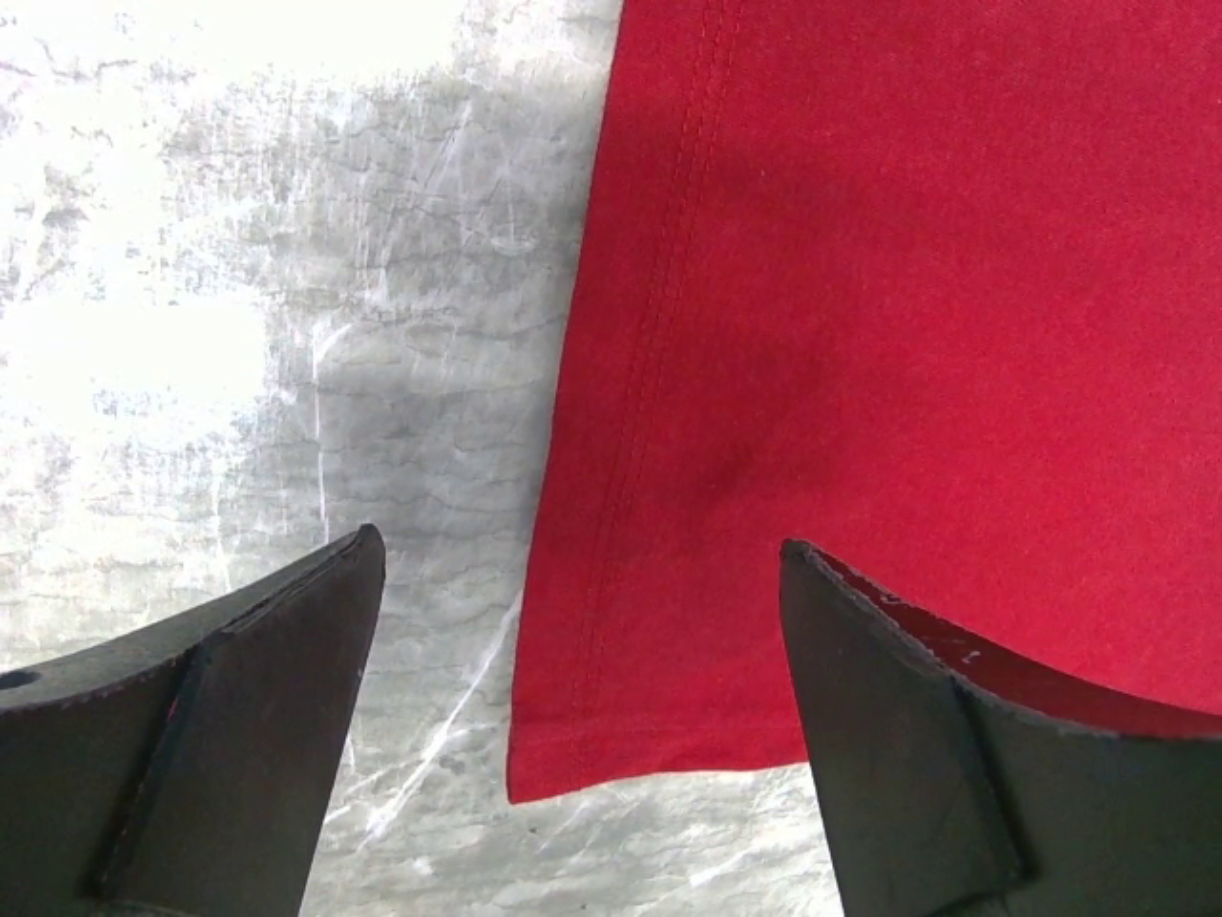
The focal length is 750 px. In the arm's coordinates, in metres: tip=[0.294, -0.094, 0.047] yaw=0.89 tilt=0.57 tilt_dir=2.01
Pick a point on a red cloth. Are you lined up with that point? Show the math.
Red cloth: pixel (898, 323)
Going straight down, the gripper lands at: (545, 481)
Offset right in the picture ~ 0.091 m
Offset up in the picture ~ 0.036 m
Picture right, in the arm's axes = (cos(yaw), sin(yaw)) = (cos(0.89), sin(0.89)) = (0.629, 0.777)
Picture up, in the arm's axes = (-sin(yaw), cos(yaw)) = (-0.777, 0.629)
Move = offset right * picture right + offset up * picture up = 0.091 * (0.629, 0.777) + 0.036 * (-0.777, 0.629) = (0.029, 0.093) m
New position = tip + move = (0.294, -0.094) + (0.029, 0.093) = (0.323, -0.001) m
Length of the move = sqrt(0.029**2 + 0.093**2) = 0.097 m
Lined up (within 0.02 m)? 0.097 >= 0.02, so no
